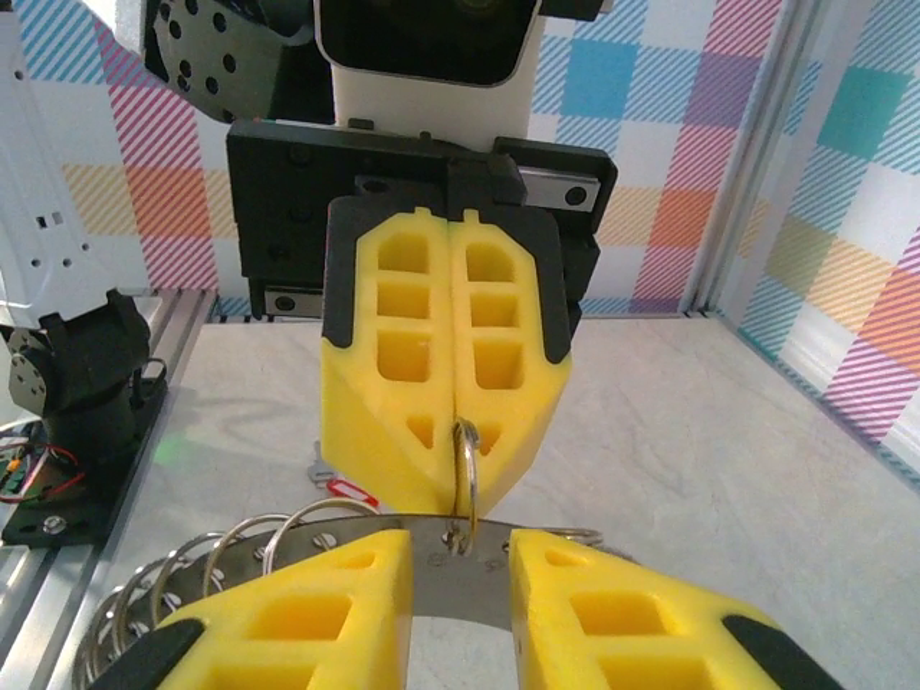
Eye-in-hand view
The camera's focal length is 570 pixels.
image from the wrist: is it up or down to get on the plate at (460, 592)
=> down
